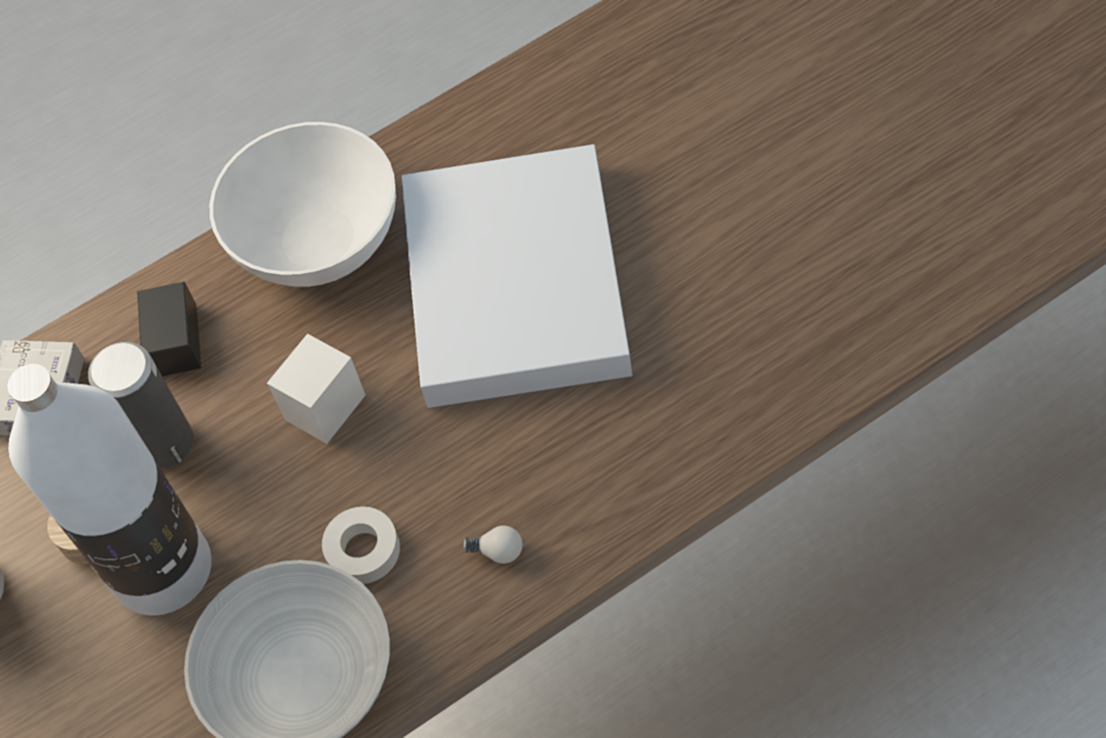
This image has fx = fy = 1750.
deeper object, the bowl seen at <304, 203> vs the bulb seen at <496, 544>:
bowl
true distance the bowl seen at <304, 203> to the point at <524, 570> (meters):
0.44
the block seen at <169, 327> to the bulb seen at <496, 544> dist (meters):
0.37
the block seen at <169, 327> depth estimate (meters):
1.57
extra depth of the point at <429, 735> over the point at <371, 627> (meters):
0.65
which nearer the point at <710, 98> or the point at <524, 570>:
point at <524, 570>
